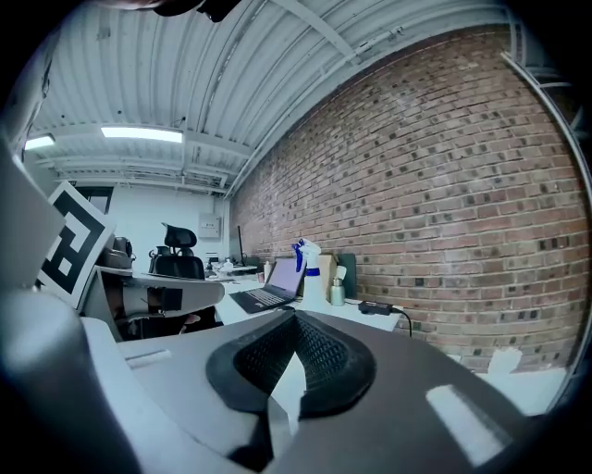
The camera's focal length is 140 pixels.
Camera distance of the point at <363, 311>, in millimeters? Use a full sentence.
From the viewpoint of this photo, the point at <363, 311> is 502 mm away.
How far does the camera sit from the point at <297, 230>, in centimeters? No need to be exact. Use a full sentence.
Relative to the camera, the point at <297, 230> sits at a depth of 124 cm.
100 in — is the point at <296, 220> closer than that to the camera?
Yes
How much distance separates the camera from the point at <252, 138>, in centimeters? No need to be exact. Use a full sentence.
The distance between the lens and the point at <252, 138> is 188 cm.
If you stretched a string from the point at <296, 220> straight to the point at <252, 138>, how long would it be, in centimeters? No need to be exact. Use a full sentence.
The point at <296, 220> and the point at <252, 138> are 169 cm apart.
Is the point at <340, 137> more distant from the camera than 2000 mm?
No
